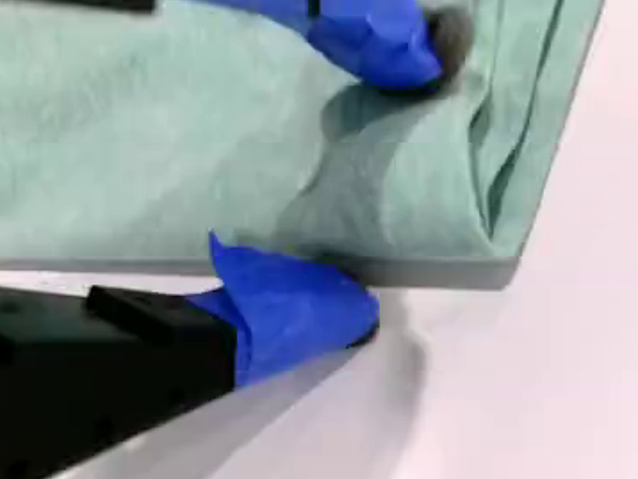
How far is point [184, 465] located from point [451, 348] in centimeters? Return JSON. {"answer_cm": 6.0}
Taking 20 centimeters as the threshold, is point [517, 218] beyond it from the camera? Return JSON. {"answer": false}
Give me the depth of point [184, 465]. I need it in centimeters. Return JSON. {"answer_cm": 15.6}
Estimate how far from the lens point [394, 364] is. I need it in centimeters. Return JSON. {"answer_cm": 14.2}
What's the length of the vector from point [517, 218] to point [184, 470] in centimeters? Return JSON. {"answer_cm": 8.5}
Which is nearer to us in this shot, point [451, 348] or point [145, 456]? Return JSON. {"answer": "point [451, 348]"}
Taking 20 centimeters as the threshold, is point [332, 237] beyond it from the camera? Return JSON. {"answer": false}
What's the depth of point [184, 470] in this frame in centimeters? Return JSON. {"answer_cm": 15.5}
